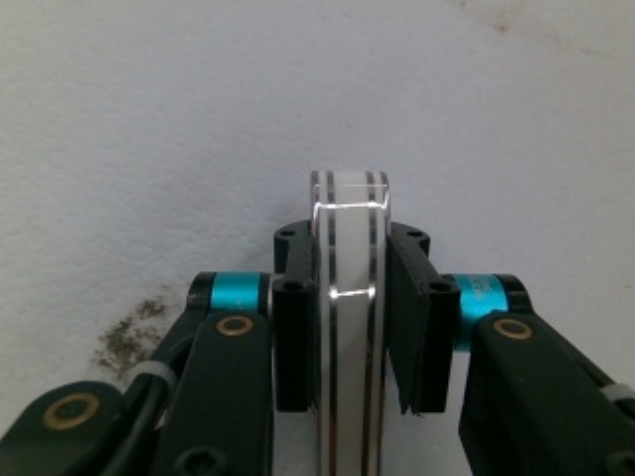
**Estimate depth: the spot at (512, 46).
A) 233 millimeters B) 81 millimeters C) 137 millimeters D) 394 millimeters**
C) 137 millimeters

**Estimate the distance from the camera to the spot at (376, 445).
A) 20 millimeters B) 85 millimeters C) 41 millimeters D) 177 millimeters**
B) 85 millimeters

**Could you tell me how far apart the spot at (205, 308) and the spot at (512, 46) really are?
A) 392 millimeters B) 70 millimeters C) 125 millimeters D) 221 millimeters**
C) 125 millimeters

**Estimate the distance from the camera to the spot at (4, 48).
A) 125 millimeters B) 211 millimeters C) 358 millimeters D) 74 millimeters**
A) 125 millimeters

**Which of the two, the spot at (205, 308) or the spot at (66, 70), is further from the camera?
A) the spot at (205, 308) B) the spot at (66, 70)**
B) the spot at (66, 70)

